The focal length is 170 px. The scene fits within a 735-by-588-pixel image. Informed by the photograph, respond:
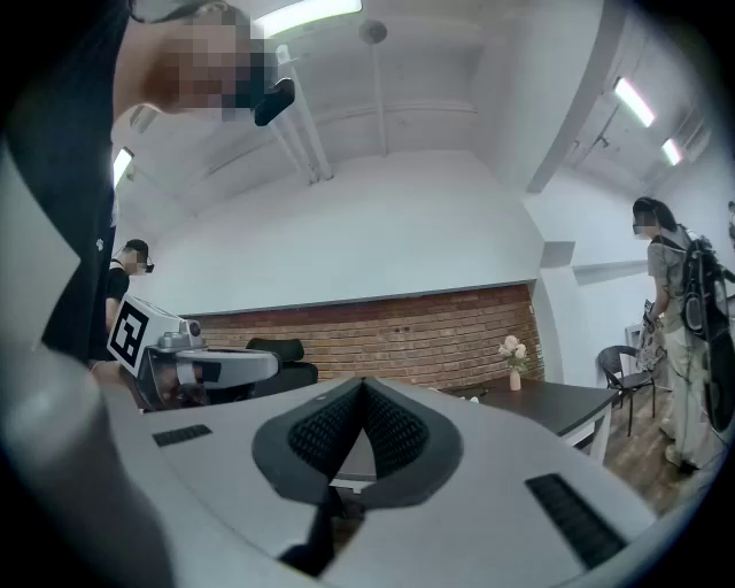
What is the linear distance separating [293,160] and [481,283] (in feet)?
6.356

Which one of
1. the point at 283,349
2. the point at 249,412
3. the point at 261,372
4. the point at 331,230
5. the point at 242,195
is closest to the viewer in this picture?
the point at 249,412

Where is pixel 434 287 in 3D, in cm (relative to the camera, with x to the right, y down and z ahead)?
(45.4, -3.5, 112.2)

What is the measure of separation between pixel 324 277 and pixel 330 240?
323 millimetres

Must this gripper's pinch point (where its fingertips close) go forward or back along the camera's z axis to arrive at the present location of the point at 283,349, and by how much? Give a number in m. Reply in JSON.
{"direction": "forward", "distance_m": 0.862}

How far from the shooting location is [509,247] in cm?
110.8

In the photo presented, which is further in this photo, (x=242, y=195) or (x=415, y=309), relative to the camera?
(x=242, y=195)

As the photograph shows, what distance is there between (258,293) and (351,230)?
94.1cm

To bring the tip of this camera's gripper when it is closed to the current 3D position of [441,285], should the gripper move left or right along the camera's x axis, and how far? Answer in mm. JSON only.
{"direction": "right", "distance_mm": 509}

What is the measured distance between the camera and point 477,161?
144.8 centimetres

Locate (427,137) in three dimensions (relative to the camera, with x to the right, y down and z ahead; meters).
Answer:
(0.659, -1.704, 1.454)

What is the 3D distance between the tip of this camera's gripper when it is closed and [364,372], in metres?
1.160

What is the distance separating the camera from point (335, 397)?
0.080 meters

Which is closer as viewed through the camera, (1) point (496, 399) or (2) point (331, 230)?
(1) point (496, 399)

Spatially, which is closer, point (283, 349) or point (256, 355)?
point (256, 355)

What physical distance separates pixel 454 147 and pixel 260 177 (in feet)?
7.741

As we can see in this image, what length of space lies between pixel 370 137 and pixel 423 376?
2274mm

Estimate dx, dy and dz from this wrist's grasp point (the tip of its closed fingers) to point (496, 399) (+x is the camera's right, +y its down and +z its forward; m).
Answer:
(0.671, 0.493, 0.577)

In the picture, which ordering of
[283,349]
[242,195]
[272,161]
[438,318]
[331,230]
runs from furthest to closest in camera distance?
[242,195] > [272,161] > [331,230] > [438,318] > [283,349]

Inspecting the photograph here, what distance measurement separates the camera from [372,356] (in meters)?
1.176

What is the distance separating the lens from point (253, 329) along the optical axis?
4.507ft

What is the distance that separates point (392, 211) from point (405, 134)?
3.418 feet

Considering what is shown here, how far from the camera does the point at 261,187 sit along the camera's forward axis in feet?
5.839

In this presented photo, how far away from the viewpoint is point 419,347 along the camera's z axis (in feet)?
3.770

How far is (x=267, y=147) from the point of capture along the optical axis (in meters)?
1.395

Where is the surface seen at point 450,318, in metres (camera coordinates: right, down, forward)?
(0.603, 0.187, 1.173)

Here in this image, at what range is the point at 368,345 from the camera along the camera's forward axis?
1206 millimetres
